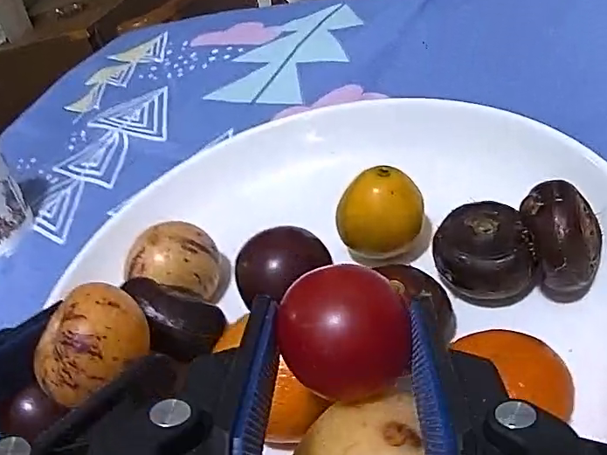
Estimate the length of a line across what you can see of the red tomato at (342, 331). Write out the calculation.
True span: about 3.0 cm
Edge pixels: (333, 264), (353, 400)
Apparent span = sqrt((353 - 333)^2 + (400 - 264)^2) = 137 px
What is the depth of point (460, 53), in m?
0.352
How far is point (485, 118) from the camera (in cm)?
24.7
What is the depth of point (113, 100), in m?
0.446
